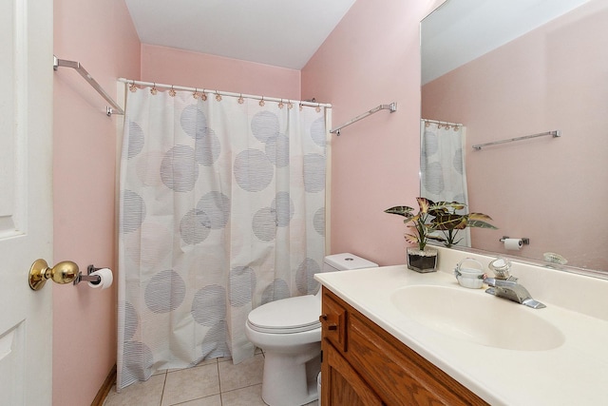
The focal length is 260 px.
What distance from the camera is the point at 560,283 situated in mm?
732

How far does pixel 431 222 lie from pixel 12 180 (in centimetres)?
123

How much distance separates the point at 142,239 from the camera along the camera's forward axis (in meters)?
1.58

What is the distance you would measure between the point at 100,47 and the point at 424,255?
1802mm

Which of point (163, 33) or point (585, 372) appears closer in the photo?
point (585, 372)

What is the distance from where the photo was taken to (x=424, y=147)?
1196 mm

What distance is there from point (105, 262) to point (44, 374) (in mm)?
1033

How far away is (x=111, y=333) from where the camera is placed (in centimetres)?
159

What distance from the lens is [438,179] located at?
1152 millimetres

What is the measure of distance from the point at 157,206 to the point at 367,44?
1613mm

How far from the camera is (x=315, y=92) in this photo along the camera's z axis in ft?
7.47

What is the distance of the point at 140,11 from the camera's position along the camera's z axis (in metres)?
1.80

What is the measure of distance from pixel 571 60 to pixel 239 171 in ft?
5.18

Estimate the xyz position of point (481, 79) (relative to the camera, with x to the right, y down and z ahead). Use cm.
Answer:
(66, -46, 98)

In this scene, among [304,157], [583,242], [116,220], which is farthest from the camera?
[304,157]

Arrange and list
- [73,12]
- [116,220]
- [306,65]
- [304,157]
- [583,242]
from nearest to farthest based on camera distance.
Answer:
[583,242] → [73,12] → [116,220] → [304,157] → [306,65]

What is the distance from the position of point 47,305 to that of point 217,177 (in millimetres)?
1218

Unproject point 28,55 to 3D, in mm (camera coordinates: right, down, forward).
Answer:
(-550, -294, 527)

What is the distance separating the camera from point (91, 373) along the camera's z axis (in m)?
1.30

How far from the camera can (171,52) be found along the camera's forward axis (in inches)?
88.9

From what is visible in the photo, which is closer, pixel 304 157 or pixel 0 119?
pixel 0 119

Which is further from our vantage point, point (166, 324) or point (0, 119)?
point (166, 324)

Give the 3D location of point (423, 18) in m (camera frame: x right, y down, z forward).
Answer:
(0.54, -0.84, 1.20)
